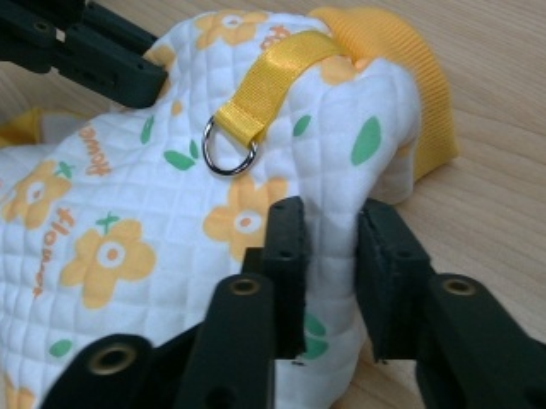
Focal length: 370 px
Depth estimate for the surface at x=434, y=234, please.
a: 14 cm b: 9 cm
a
What depth would a depth sensor at the camera report for the surface at x=280, y=244?
a: 8 cm b: 5 cm c: 3 cm
a
how far is the surface at x=280, y=244 from the surface at x=400, y=365 in real life
a: 8 cm b: 14 cm c: 4 cm d: 2 cm
a
What is the depth value of the surface at x=507, y=115?
a: 23 cm b: 15 cm
b
Of the surface at x=248, y=24 and the surface at x=400, y=270, which lies nearer to the camera?
a: the surface at x=400, y=270 b: the surface at x=248, y=24
a
the surface at x=400, y=365 further than 30 cm from cam
a: No b: Yes
a
